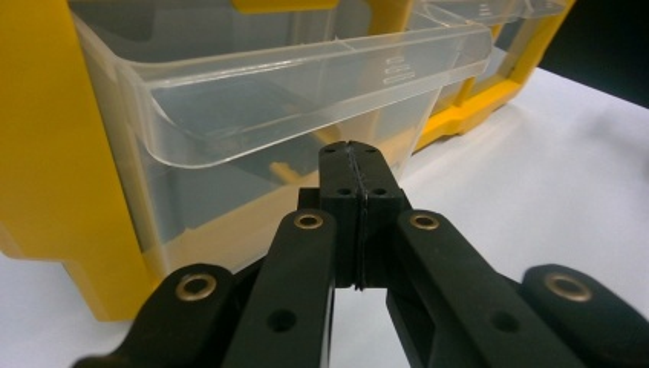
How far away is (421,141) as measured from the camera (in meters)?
0.231

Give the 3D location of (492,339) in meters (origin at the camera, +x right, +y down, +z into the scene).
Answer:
(0.024, 0.022, 0.047)

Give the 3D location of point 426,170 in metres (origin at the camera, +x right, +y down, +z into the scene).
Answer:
(0.072, -0.009, 0.234)

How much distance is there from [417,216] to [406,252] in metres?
0.011

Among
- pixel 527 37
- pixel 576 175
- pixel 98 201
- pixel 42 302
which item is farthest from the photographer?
pixel 527 37

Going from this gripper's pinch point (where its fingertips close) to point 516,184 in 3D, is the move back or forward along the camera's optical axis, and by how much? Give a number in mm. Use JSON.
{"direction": "forward", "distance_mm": 134}

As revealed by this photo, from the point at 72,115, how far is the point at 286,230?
4.8 cm

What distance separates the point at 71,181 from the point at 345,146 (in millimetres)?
84

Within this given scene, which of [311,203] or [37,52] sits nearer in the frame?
[37,52]

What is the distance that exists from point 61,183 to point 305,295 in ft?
0.188

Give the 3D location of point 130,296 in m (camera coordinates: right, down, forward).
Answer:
(-0.062, 0.036, 0.106)

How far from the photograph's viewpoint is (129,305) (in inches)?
4.24

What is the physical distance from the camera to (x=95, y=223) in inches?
3.19

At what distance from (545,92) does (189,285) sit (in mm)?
469

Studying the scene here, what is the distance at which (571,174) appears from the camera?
0.879ft

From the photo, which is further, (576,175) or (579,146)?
(579,146)

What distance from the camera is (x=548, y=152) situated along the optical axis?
289mm

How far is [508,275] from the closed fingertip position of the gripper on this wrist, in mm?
126

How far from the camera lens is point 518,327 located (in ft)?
0.162

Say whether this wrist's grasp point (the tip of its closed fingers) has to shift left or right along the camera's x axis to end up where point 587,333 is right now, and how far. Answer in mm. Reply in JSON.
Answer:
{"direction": "right", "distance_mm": 35}

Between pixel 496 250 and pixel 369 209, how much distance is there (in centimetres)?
13.8

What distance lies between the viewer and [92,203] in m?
0.078

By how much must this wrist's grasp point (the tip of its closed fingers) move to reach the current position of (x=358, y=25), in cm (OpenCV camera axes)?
(0.9, -6.0, 2.6)

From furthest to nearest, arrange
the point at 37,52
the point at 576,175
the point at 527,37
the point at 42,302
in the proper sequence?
the point at 527,37, the point at 576,175, the point at 42,302, the point at 37,52

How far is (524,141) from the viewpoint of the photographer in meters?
0.296

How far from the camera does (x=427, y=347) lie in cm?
6.7

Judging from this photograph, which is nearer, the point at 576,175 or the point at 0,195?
the point at 0,195
